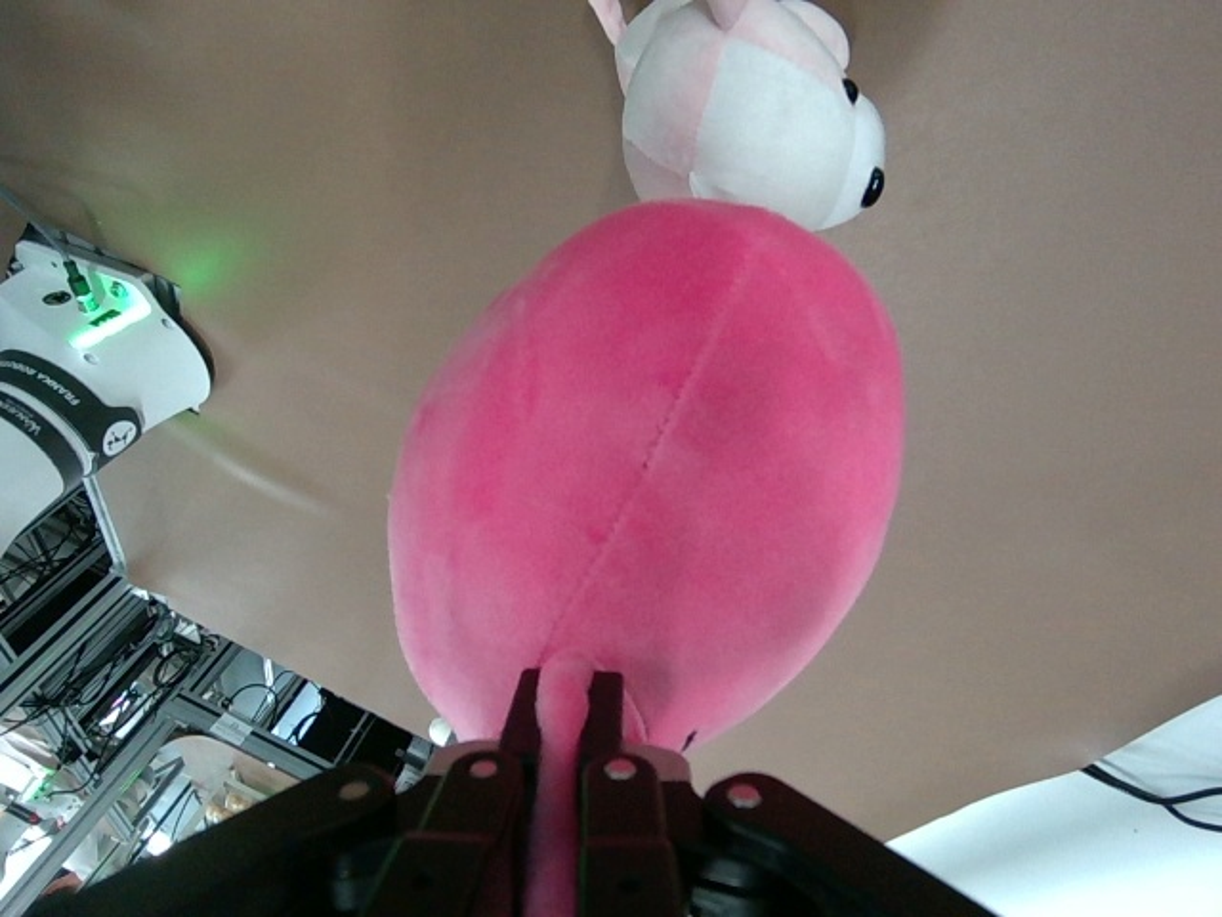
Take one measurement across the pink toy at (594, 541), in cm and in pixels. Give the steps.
Actual size ~ 14.3 cm
Opposite edges: (437, 708), (852, 269)
Apparent size = sqrt((852 - 437)**2 + (708 - 269)**2) = 604 px
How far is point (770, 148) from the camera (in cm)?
27.4
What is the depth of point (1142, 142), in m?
0.356
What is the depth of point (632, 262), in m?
0.172
